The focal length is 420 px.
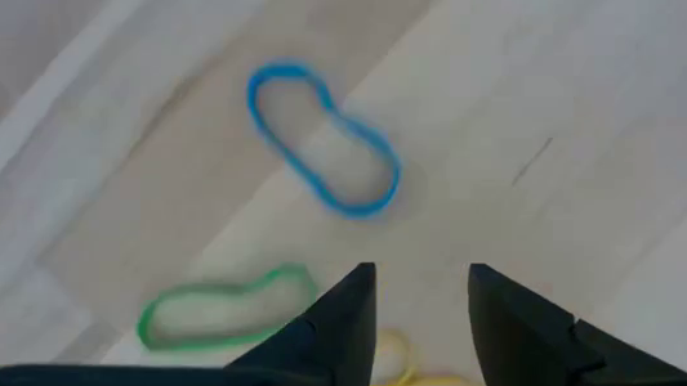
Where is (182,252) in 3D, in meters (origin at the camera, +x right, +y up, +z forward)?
(-0.066, -0.025, 0.176)

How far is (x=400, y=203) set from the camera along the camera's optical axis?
0.172m

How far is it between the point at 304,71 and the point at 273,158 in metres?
0.037

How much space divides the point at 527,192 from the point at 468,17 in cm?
7.6

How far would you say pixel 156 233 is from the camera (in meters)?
0.176

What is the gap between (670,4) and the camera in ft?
0.538

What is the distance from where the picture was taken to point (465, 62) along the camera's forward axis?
168mm

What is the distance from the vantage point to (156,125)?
0.174 meters

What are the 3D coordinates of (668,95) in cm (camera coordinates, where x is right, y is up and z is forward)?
(13.6, 4.1, 16.6)

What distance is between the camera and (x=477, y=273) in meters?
0.097

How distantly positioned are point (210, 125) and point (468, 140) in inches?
4.14

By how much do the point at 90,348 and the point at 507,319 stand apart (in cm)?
17.7

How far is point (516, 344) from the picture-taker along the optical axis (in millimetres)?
72

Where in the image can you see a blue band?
[325,140]

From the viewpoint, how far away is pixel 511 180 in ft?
0.557
